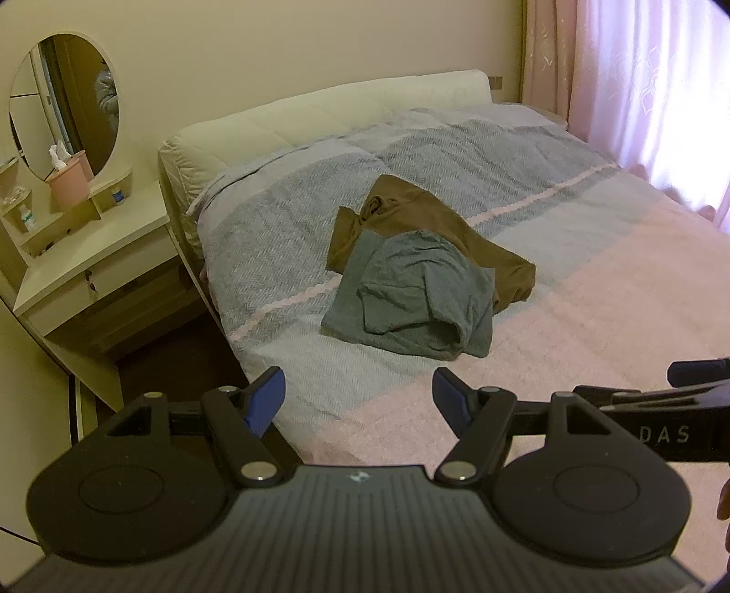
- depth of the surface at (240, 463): 2.4 inches
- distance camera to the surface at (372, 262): 25.3 inches
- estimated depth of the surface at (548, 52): 56.0 inches
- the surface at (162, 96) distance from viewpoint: 32.6 inches
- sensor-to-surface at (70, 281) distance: 26.8 inches
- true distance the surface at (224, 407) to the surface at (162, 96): 45.3 inches
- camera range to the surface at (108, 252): 28.5 inches
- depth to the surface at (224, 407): 3.3 inches
